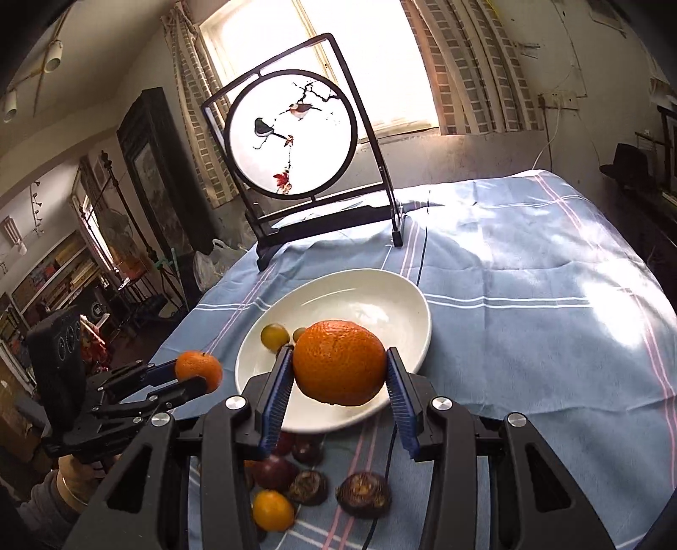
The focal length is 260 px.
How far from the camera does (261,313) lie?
45.8 centimetres

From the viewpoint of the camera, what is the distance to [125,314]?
285.5cm

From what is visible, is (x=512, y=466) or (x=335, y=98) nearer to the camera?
(x=512, y=466)

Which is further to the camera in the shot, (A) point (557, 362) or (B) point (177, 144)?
(B) point (177, 144)

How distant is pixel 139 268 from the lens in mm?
2191

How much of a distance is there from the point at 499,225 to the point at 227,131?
1.990 ft

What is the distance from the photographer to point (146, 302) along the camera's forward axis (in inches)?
106.21

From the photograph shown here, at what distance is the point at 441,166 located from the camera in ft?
3.343

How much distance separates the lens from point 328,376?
10.1cm

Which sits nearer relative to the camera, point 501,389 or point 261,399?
point 261,399

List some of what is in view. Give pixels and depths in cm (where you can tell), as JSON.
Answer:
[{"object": "thin black cable", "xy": [421, 262]}, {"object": "plate", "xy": [381, 279], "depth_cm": 36.7}]

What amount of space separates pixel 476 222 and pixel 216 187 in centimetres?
124.1

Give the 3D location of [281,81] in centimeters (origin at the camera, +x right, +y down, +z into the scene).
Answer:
(-12.1, -42.7, 40.1)

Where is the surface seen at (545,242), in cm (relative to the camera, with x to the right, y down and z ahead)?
(33.7, -7.6, 32.6)

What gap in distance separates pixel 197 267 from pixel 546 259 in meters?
1.479

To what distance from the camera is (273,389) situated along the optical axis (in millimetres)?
84

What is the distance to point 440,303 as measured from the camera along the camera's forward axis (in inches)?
12.82

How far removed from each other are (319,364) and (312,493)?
15.9cm
